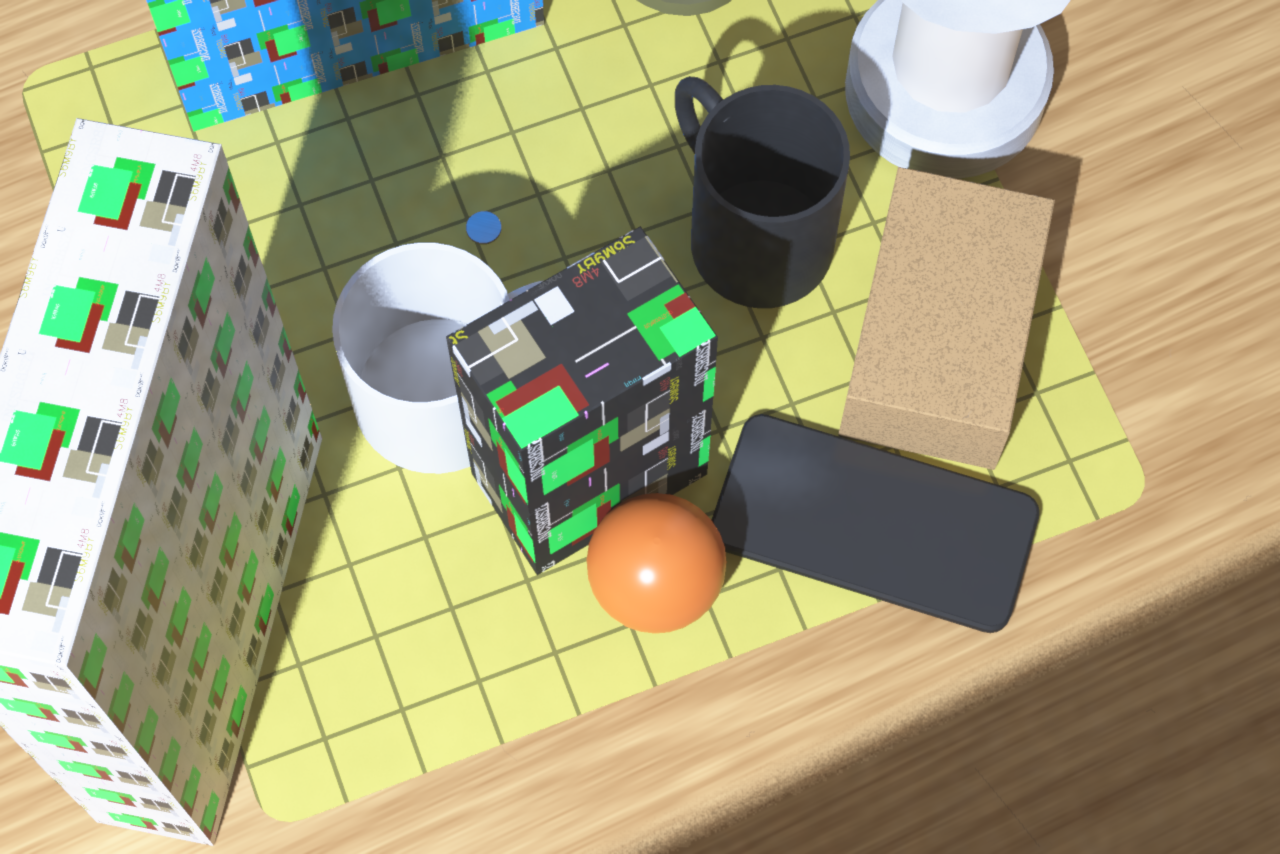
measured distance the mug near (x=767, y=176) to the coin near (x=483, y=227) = 15.0 cm.
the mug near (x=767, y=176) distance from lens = 124.8 cm.
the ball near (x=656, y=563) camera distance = 111.2 cm.
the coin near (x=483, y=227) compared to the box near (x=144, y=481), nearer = The box.
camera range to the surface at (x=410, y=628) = 116.9 cm.
